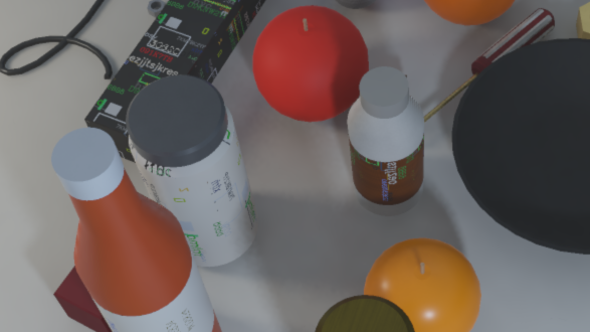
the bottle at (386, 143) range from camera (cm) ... 66
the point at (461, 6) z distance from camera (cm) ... 77
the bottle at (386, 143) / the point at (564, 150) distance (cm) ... 15
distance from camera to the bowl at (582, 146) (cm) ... 74
